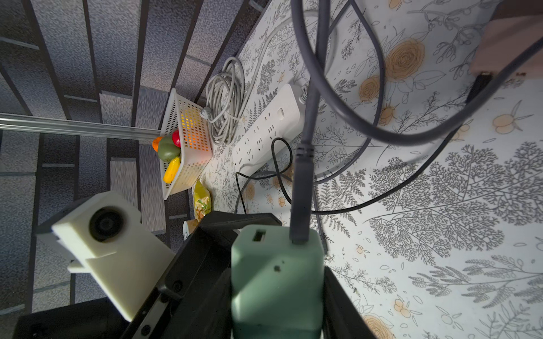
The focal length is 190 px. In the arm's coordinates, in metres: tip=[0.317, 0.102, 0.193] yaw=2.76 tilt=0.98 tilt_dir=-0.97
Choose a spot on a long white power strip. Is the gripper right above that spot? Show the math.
Long white power strip: at (267, 128)
Where the gripper would land: (275, 279)
Gap right in the picture ≈ -0.210 m
Gap up in the picture ≈ 0.127 m
Picture right, in the arm's axes = (cos(yaw), sin(yaw)) = (cos(2.76), sin(2.76)) = (-0.928, 0.372)
Picture up, in the arm's axes = (-sin(yaw), cos(yaw)) = (-0.372, -0.928)
Move = gap right · picture right + gap up · picture up = -0.210 · (-0.928, 0.372) + 0.127 · (-0.372, -0.928) = (0.148, -0.196) m
Target = tip + move = (0.317, 0.102) + (0.148, -0.196) = (0.465, -0.094) m
Length of the move = √(0.148² + (-0.196)²) = 0.246 m
Lined up (within 0.02 m)? 0.246 ≥ 0.02, so no
